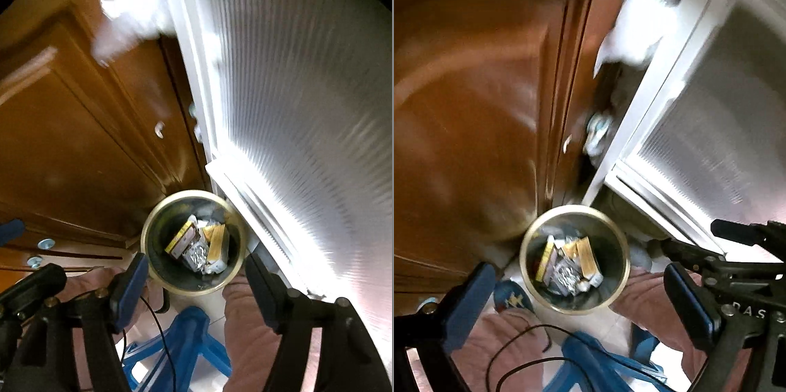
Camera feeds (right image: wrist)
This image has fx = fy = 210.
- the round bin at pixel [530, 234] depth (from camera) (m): 0.43
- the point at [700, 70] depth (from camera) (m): 0.15
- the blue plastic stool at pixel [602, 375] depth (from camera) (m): 0.35
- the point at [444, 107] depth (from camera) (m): 0.09
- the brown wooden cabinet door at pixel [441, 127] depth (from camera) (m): 0.09
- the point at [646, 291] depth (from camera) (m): 0.39
